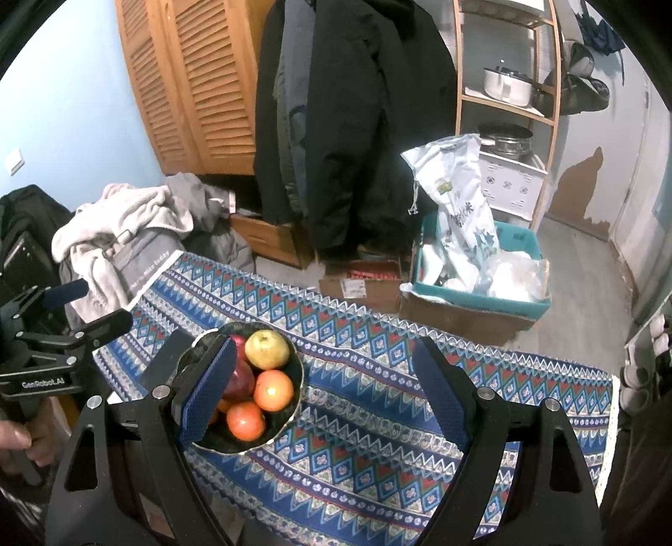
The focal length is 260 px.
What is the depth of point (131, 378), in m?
0.41
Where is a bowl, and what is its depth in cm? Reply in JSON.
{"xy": [218, 438], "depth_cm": 33.6}
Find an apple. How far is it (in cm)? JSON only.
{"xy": [267, 349], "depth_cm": 36.9}
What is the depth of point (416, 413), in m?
0.34
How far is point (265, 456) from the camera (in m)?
0.31
